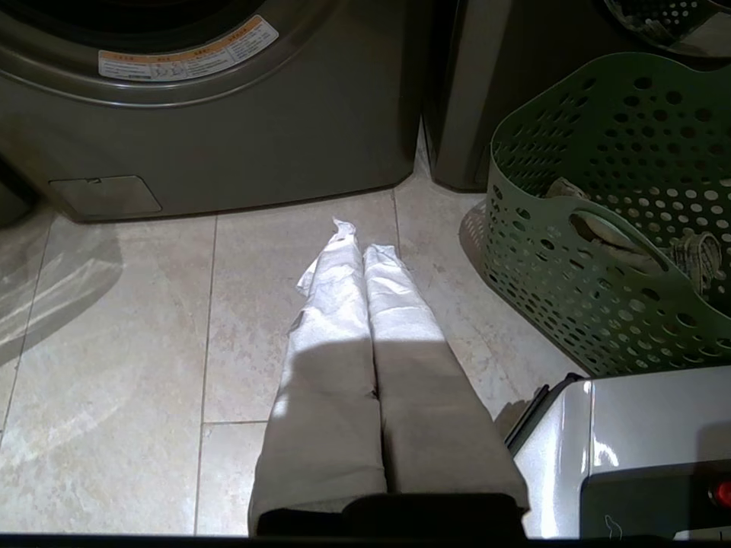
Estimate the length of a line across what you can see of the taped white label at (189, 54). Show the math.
Actual size ~ 23.3 cm
Edge pixels: (101, 75), (278, 34)
Size in the image = sqrt((278 - 101)**2 + (75 - 34)**2) = 182 px
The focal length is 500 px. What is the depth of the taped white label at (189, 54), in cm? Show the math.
Depth = focal length * actual size / size in the image = 500 * 23.3 / 182 = 64.0 cm
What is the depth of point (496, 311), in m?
0.808
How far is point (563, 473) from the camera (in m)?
0.475
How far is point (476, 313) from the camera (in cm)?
81.3
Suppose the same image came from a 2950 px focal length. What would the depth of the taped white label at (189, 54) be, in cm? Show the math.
Depth = focal length * actual size / size in the image = 2950 * 23.3 / 182 = 377.7 cm
